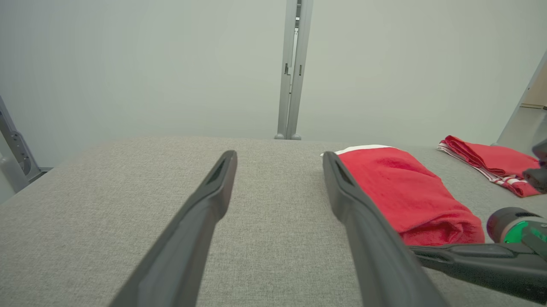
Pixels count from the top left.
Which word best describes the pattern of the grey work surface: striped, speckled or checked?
Speckled
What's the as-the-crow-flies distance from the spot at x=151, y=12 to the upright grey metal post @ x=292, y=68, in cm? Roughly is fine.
47
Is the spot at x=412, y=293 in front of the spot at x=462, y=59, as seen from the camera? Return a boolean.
True
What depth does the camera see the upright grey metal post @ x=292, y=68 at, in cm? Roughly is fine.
71
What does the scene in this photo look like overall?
Two dark gripper fingers reach out over a grey, speckled surface with a pale wall behind it. Red cloth-like items lie towards the right, and part of another dark device with a green detail shows at the right edge. Metal framing stands against the wall.
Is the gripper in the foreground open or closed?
The gripper is open.
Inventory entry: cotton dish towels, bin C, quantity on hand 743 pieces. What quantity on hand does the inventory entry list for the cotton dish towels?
743 pieces
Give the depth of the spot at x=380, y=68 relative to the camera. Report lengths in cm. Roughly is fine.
73
